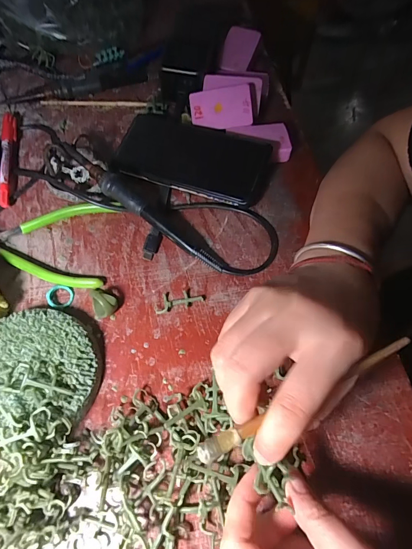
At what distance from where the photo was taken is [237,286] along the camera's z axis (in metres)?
0.309

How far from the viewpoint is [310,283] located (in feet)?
0.674

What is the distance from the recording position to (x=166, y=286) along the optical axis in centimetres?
30.9

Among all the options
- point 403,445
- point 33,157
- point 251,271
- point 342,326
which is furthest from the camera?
point 33,157

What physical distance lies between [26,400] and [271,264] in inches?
9.09

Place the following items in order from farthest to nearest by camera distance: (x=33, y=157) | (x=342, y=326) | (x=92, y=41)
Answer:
1. (x=92, y=41)
2. (x=33, y=157)
3. (x=342, y=326)

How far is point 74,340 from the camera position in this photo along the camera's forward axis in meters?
0.264

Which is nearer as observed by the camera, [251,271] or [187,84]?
[251,271]

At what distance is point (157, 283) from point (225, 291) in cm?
6.4

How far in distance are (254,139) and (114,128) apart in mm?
174

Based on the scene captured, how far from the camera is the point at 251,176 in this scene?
0.373 metres

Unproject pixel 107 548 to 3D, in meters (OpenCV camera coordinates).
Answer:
(-0.065, 0.181, 0.220)

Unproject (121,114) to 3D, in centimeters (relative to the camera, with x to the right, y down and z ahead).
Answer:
(-10.7, -20.3, 42.4)

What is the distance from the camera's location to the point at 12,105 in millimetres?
423

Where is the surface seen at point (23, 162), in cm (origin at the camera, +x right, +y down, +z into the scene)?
(-21.1, -13.0, 38.6)

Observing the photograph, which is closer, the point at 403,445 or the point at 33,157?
the point at 403,445

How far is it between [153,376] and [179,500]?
0.286ft

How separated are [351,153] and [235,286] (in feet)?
0.587

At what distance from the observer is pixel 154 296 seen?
305mm

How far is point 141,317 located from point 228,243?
111mm

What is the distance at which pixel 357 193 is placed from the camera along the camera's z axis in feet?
0.971

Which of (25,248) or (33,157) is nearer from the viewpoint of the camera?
(25,248)

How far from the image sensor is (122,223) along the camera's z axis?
0.343 metres
